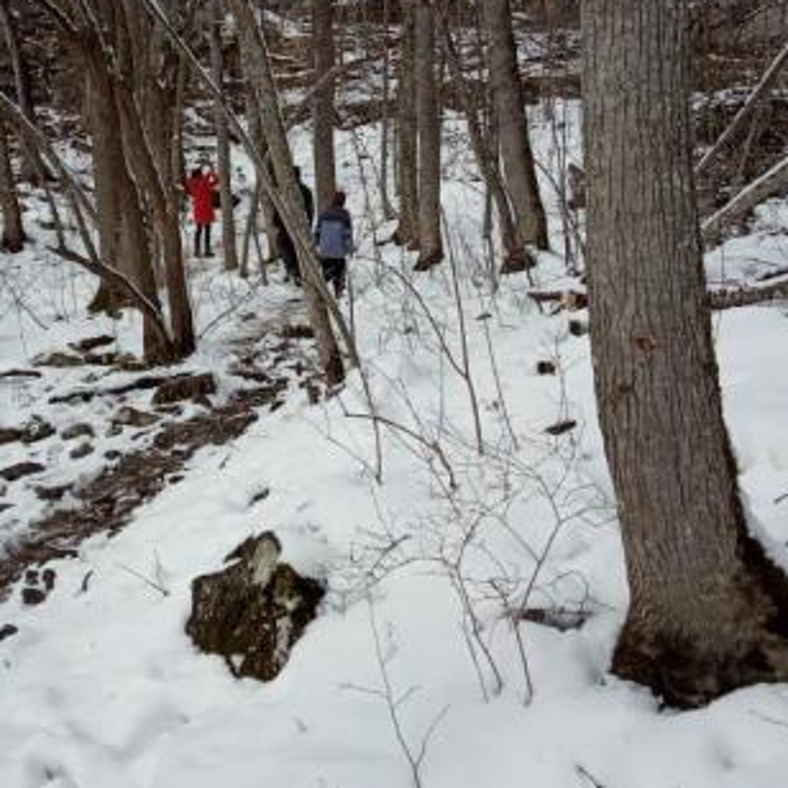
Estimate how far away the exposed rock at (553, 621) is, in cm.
282.0
